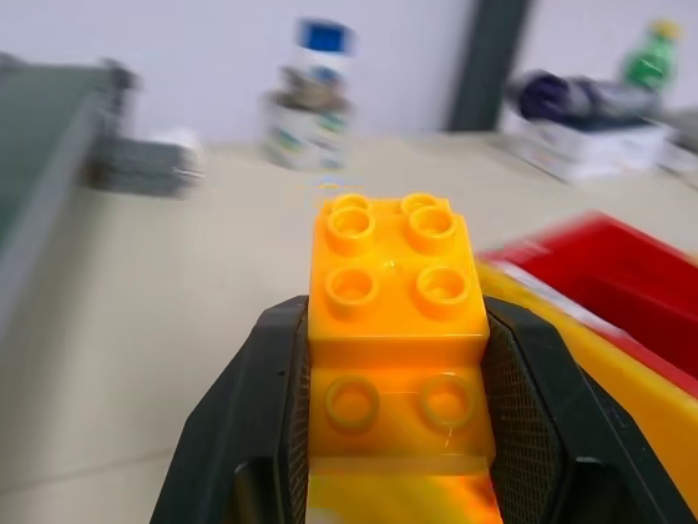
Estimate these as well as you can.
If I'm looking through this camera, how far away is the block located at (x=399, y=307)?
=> 3.5 inches.
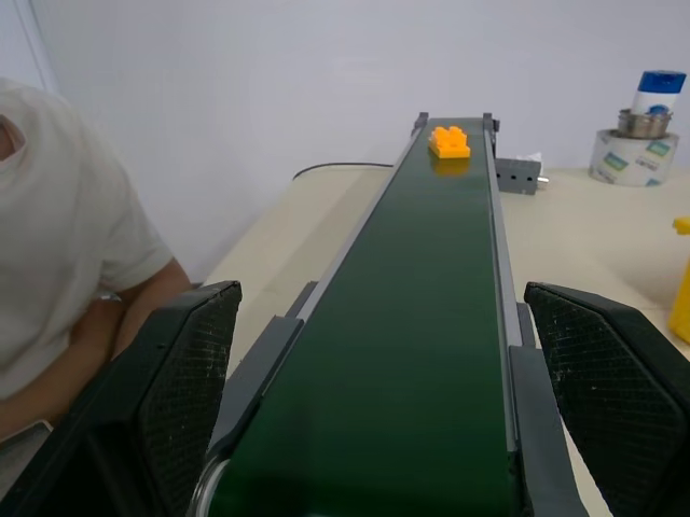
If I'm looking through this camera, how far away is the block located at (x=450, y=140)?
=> 17.9 inches.
